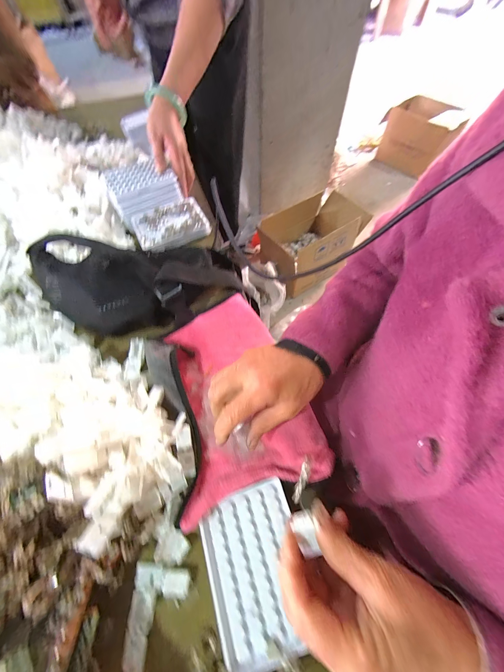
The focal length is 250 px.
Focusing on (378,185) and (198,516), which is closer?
(198,516)

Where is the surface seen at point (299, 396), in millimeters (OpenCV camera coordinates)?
(48, 61, 254)

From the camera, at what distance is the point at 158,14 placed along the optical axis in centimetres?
60.0

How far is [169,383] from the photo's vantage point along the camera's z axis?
1.035 ft

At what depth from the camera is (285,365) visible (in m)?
0.26

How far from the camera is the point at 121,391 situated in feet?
1.02

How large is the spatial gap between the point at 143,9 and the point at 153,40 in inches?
3.18

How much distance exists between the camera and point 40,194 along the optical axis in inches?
17.93

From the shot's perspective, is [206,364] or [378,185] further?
[378,185]

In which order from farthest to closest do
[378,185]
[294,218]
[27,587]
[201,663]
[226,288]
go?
[378,185] → [294,218] → [226,288] → [201,663] → [27,587]

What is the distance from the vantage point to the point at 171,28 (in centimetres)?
64.0

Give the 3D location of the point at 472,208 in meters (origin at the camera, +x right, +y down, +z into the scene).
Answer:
(0.152, -0.088, 0.173)

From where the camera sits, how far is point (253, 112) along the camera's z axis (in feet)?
3.68

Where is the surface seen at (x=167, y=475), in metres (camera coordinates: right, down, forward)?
(-0.091, 0.152, 0.270)

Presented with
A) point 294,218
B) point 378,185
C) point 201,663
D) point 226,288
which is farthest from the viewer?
point 378,185

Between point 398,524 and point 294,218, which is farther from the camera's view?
point 294,218

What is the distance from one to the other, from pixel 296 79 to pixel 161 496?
5.186 ft

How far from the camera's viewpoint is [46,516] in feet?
0.78

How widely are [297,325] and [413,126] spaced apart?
2415 millimetres

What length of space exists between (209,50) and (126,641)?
90.6 centimetres

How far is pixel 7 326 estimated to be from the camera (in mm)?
367

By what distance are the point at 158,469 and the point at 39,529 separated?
107 millimetres

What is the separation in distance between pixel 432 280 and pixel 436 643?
242 mm
